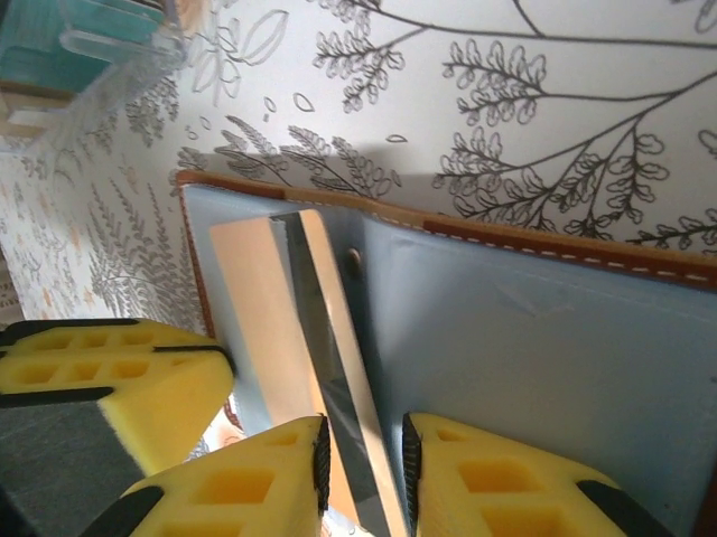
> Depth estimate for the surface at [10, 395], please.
11.1 cm.
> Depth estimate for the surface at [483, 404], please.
8.0 cm.
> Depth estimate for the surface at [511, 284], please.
6.9 cm.
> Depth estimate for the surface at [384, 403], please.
9.9 cm.
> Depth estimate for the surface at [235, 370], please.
14.8 cm.
